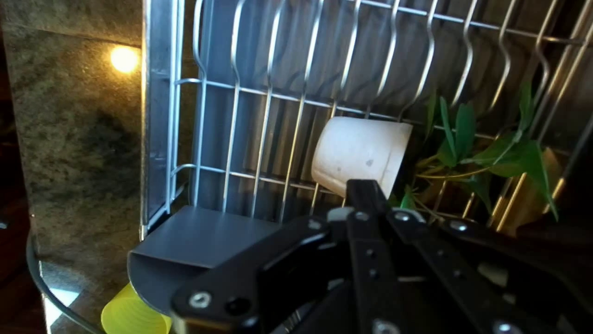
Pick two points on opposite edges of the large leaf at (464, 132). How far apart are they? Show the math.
Actual size ≈ 4.4 cm
Endpoints: (464, 157), (466, 105)
Size in the image = sqrt((466 - 464)^2 + (157 - 105)^2) = 52 px
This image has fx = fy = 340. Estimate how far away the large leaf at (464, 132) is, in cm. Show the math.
Distance from the camera = focal length * actual size / size in the image = 340 * 4.4 / 52 = 28.8 cm
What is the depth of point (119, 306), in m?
0.394
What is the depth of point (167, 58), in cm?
27.1
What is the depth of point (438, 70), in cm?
31.2
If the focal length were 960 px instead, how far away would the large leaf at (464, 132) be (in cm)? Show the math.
Distance from the camera = focal length * actual size / size in the image = 960 * 4.4 / 52 = 81.2 cm
